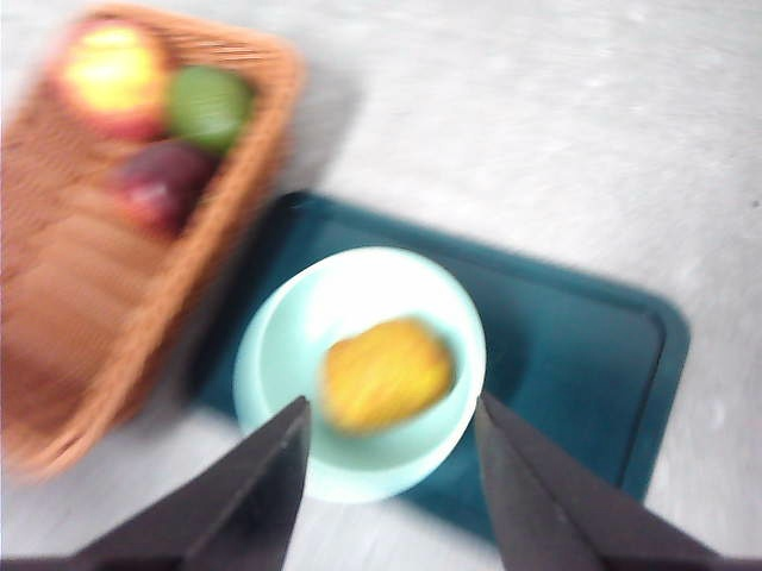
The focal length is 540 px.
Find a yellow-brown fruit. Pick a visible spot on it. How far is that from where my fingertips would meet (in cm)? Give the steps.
Where the fingertips would meet: pixel (394, 412), depth ≈ 12.3 cm
Yellow-brown fruit: pixel (210, 108), depth ≈ 33.3 cm
Forward = object depth − fingertip depth = 33.3 − 12.3 = 21.0 cm
Right of the fingertips ≈ -11.3 cm
Down from the fingertips ≈ -13.8 cm
Straight-line distance = √(forward² + right² + down²) = √(21.0² + (-11.3)² + (-13.8)²) = 27.6 cm
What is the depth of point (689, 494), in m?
0.269
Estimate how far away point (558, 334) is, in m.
0.305
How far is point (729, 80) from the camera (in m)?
0.337
